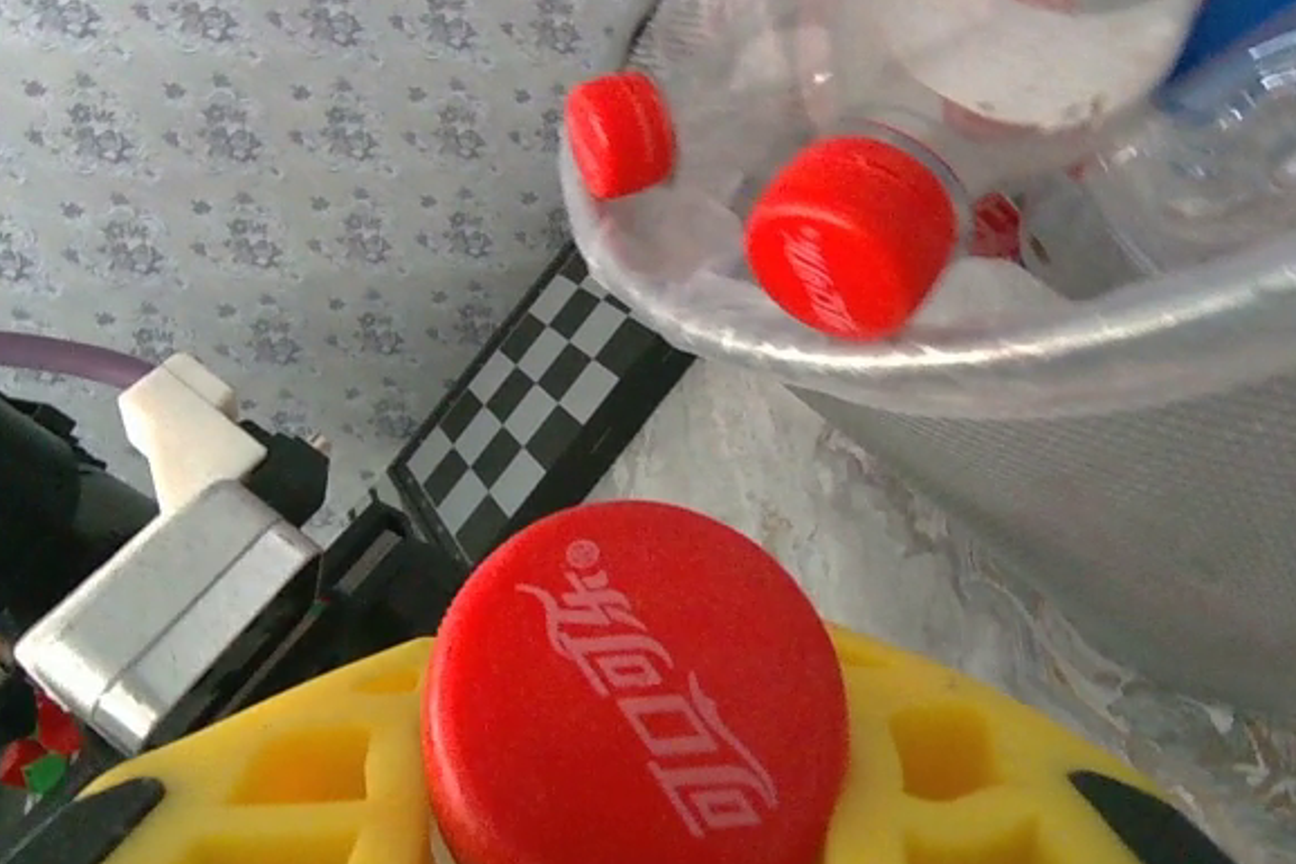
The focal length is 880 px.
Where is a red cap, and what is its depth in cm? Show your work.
Pixel: (636, 714)
Edges: (427, 693), (843, 693)
Size in pixels = 843 − 427 = 416 px
True size ≈ 3.1 cm
Distance from the camera = focal length × true size / size in pixels = 880 × 3.1 / 416 = 6.6 cm
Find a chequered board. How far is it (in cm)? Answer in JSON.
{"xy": [567, 380], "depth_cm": 63.1}
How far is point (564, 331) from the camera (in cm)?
67.0
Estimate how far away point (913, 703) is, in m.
0.07
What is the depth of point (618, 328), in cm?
62.3
